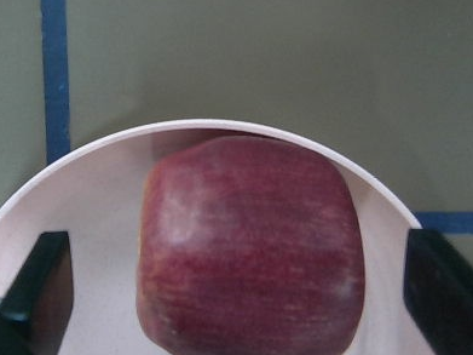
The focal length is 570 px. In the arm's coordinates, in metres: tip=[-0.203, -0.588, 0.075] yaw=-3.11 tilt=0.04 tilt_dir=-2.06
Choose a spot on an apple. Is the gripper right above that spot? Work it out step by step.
Apple: at (251, 252)
Going straight down, the gripper lands at: (236, 247)
Offset right in the picture: about 0.004 m
Offset up in the picture: about 0.001 m
Picture right, in the arm's axes = (cos(yaw), sin(yaw)) = (cos(-3.11), sin(-3.11)) = (-1.000, -0.032)
Picture up, in the arm's axes = (-sin(yaw), cos(yaw)) = (0.032, -1.000)
Move = offset right * picture right + offset up * picture up = 0.004 * (-1.000, -0.032) + 0.001 * (0.032, -1.000) = (-0.004, -0.001) m
New position = tip + move = (-0.203, -0.588) + (-0.004, -0.001) = (-0.207, -0.589) m
Distance to move = sqrt((-0.004)^2 + (-0.001)^2) = 0.004 m
Lined up (within 0.02 m)? 0.004 < 0.02, so yes
